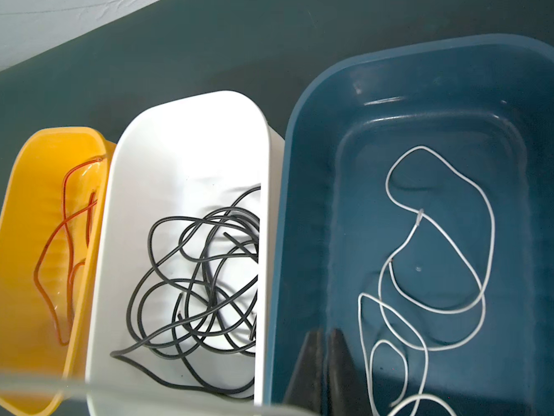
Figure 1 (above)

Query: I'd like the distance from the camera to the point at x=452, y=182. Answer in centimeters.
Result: 18.1 cm.
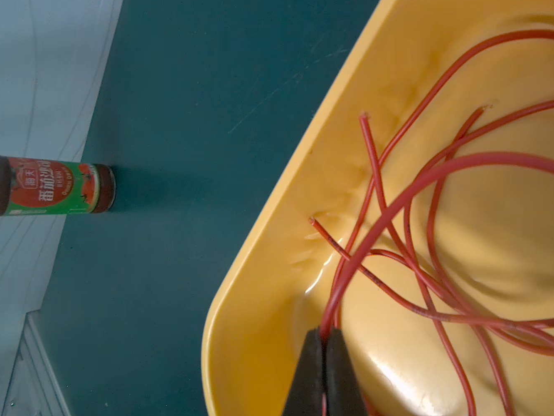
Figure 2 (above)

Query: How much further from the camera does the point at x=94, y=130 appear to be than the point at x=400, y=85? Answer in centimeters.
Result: 28.1 cm.
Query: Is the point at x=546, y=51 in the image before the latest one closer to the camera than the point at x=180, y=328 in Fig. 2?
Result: Yes.
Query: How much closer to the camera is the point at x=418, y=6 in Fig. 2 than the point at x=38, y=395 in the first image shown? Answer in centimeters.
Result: 22.2 cm.
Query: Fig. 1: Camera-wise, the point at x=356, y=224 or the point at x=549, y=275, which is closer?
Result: The point at x=549, y=275.
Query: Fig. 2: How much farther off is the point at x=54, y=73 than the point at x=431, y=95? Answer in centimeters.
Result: 25.8 cm.
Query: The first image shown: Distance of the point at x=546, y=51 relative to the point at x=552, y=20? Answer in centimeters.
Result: 9.3 cm.
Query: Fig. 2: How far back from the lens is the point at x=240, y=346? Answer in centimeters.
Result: 16.0 cm.
